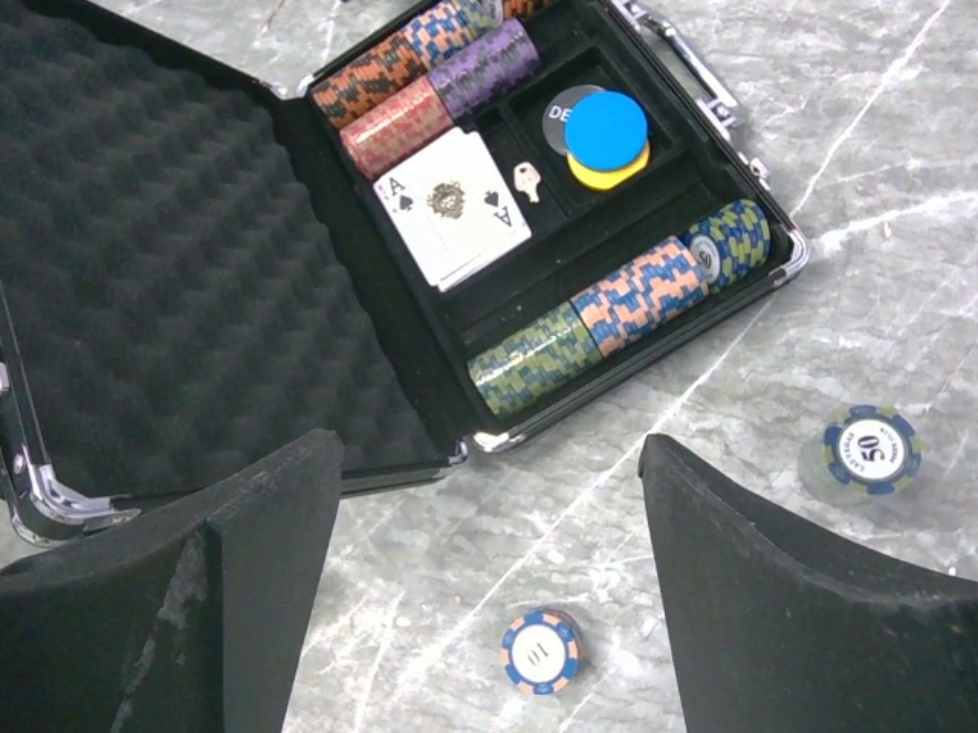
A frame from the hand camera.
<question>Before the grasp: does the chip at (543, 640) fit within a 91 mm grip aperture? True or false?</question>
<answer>True.</answer>
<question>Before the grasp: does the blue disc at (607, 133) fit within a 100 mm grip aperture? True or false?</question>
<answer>True.</answer>
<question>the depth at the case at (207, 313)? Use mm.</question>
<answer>300 mm from the camera.</answer>
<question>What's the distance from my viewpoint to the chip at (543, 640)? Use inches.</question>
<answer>It's 13.6 in away.</answer>
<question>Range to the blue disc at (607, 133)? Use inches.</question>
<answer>16.0 in.</answer>
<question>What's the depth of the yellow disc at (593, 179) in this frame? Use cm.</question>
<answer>I'd say 41.0 cm.</answer>
